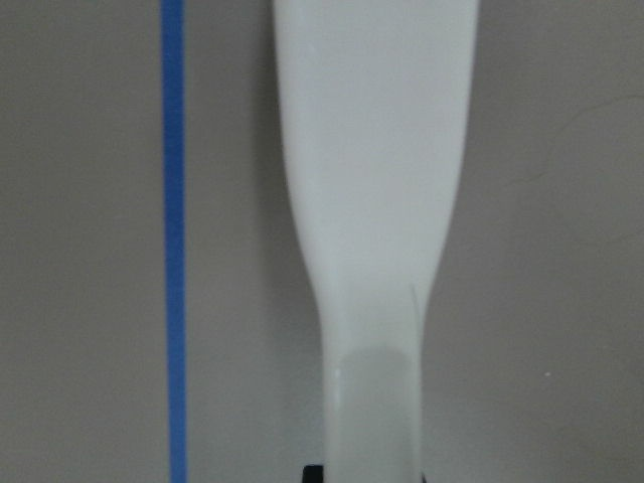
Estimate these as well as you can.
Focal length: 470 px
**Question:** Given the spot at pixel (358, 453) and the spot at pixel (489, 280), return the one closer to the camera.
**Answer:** the spot at pixel (358, 453)

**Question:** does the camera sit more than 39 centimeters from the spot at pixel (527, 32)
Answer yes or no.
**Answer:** no

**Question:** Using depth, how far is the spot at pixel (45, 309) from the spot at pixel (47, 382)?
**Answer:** 4.5 centimeters

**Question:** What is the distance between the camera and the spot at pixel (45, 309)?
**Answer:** 24.1 centimeters

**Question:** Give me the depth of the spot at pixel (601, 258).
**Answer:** 22.8 centimeters

